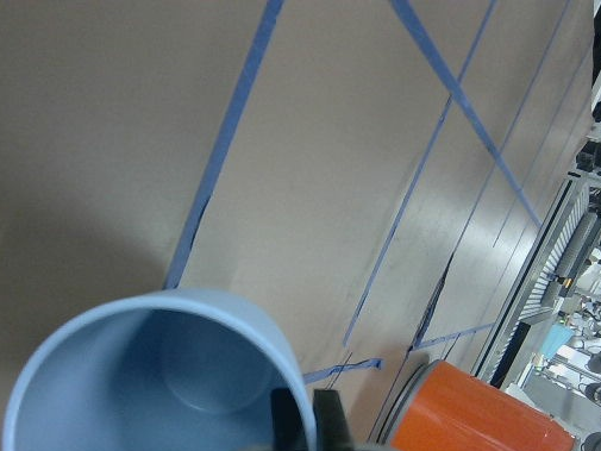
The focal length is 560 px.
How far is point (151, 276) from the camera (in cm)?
23.1
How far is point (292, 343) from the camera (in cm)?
37.5
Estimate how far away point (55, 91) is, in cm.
16.2
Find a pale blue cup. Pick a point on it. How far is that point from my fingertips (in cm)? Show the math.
Where the fingertips would meet: pixel (307, 419), depth ≈ 15.9 cm
Pale blue cup: pixel (155, 381), depth ≈ 23.2 cm
Forward = object depth − fingertip depth = 23.2 − 15.9 = 7.3 cm
Right of the fingertips ≈ -5.8 cm
Down from the fingertips ≈ 0.2 cm
Distance = √(forward² + right² + down²) = √(7.3² + (-5.8)² + 0.2²) = 9.3 cm
